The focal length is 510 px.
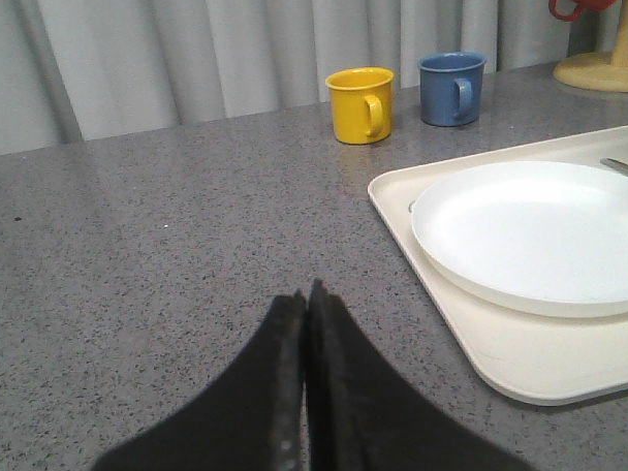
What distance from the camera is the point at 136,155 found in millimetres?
636

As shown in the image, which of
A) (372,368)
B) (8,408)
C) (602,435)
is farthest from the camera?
(8,408)

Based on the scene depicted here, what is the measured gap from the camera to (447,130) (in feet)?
1.921

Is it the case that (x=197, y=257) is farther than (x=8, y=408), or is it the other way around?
(x=197, y=257)

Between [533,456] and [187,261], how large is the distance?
0.914ft

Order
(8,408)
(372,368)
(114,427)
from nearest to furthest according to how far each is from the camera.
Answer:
(372,368), (114,427), (8,408)

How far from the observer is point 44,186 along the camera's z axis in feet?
1.913

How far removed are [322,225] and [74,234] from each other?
23.4cm

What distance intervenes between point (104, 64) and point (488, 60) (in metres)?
0.536

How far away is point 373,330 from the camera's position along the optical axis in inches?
12.69

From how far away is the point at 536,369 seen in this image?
0.281 metres

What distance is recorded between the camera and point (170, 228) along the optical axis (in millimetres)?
463

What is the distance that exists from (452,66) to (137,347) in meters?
0.481

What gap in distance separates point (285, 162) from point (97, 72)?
0.301m

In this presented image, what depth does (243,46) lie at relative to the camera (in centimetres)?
67.6

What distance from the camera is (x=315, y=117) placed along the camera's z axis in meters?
0.679

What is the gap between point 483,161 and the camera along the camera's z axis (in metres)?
0.492

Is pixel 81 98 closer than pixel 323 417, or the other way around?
pixel 323 417

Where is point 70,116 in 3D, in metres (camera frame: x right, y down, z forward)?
(-0.339, -0.166, 0.702)

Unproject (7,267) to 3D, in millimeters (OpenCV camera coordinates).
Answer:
(-265, 27, 441)

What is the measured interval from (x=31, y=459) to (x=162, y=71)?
533mm

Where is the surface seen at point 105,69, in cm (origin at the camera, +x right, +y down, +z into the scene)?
(-27.4, -21.8, 66.0)

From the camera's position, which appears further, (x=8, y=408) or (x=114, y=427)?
(x=8, y=408)
